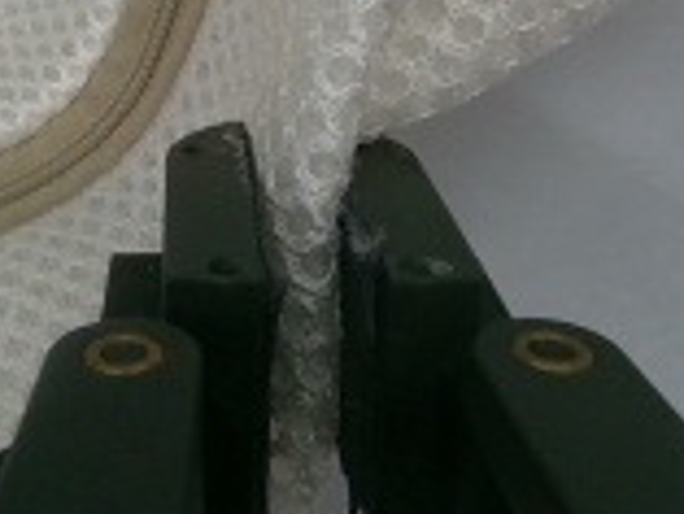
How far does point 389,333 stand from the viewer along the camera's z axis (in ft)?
0.253

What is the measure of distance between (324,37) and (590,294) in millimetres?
59

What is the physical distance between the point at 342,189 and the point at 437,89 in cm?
2.0

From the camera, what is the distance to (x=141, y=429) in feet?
0.209

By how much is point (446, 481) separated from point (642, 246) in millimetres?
66

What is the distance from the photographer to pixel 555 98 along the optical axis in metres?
0.142

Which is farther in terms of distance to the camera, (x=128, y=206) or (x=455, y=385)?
(x=128, y=206)

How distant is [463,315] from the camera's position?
77 mm

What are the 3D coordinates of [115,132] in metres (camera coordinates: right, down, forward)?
(-0.035, -0.019, 0.143)

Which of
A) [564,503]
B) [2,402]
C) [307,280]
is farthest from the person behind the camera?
[2,402]

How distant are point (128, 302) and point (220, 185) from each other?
0.015 m

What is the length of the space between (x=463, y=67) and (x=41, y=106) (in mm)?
73

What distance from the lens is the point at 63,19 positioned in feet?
0.496

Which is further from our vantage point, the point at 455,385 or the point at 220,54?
the point at 220,54

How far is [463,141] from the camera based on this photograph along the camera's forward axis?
0.143 metres

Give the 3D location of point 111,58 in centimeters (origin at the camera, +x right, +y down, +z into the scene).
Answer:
(-3.7, -3.2, 14.7)

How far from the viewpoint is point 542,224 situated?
0.137m

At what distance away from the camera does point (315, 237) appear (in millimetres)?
92

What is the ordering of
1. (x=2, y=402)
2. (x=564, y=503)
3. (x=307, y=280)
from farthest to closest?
(x=2, y=402) → (x=307, y=280) → (x=564, y=503)

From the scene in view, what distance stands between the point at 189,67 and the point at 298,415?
6.7 cm

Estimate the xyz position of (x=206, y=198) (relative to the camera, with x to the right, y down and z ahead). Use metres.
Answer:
(-0.013, -0.006, 0.089)

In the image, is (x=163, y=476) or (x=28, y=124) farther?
(x=28, y=124)

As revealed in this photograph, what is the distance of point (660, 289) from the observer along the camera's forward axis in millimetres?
133
